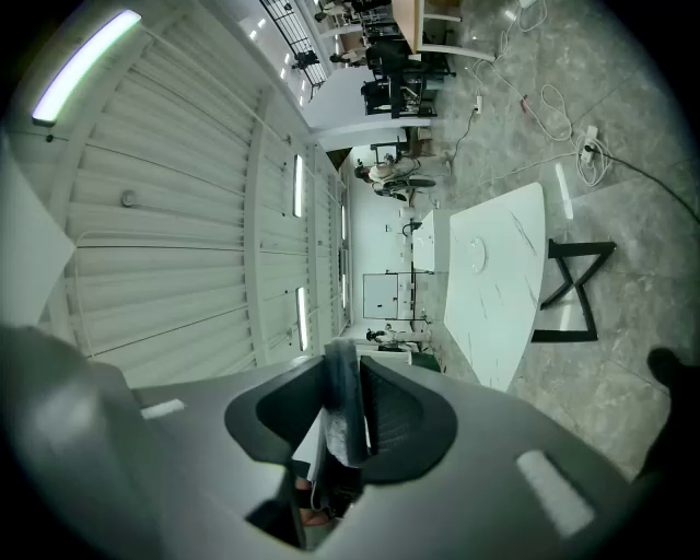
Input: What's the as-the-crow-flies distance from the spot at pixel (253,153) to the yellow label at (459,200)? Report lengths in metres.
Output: This image doesn't seem to have a yellow label in it.
Input: How far does the plate lie from the point of view of this shot? Report lengths in metres.
Output: Approximately 0.64 m.
